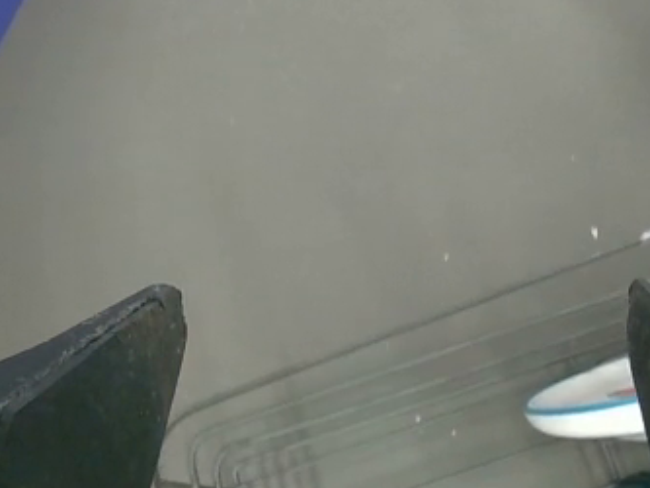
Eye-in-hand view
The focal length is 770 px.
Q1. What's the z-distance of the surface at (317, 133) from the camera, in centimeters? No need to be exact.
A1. 50

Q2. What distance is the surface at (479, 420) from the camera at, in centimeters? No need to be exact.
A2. 43

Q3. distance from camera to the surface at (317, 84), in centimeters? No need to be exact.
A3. 51

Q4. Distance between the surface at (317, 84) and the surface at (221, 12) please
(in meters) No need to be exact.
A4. 0.09

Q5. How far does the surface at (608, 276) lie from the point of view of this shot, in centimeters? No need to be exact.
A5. 45

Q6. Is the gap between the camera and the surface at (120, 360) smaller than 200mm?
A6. Yep.

